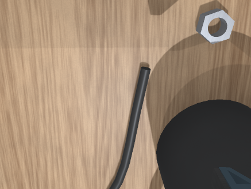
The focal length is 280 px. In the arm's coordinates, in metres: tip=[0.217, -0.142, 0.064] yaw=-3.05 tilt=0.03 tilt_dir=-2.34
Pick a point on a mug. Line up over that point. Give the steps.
Mug: at (217, 146)
Spot straight below the gripper: (91, 84)
Offset right in the image ~ 0.073 m
Offset up in the image ~ -0.018 m
Image right, in the arm's axes = (cos(yaw), sin(yaw)) = (cos(-3.05), sin(-3.05)) = (-0.996, -0.091)
Image up, in the arm's axes = (-sin(yaw), cos(yaw)) = (0.091, -0.996)
Move = offset right * image right + offset up * image up = 0.073 * (-0.996, -0.091) + (-0.018) * (0.091, -0.996) = (-0.074, 0.011) m
Goal = tip + move = (0.217, -0.142) + (-0.074, 0.011) = (0.143, -0.131) m
Distance to move = sqrt((-0.074)**2 + 0.011**2) = 0.075 m
Lined up before the move (within 0.02 m)? 0.075 >= 0.02, so no
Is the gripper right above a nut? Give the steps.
Nut: at (222, 30)
Spot straight below the gripper: (91, 84)
Offset right in the image ~ 0.087 m
Offset up in the image ~ 0.039 m
Image right, in the arm's axes = (cos(yaw), sin(yaw)) = (cos(-3.05), sin(-3.05)) = (-0.996, -0.091)
Image up, in the arm's axes = (-sin(yaw), cos(yaw)) = (0.091, -0.996)
Move = offset right * image right + offset up * image up = 0.087 * (-0.996, -0.091) + 0.039 * (0.091, -0.996) = (-0.083, -0.047) m
Goal = tip + move = (0.217, -0.142) + (-0.083, -0.047) = (0.134, -0.189) m
Distance to move = sqrt((-0.083)**2 + (-0.047)**2) = 0.095 m
Lined up (within 0.02 m)? 0.095 >= 0.02, so no
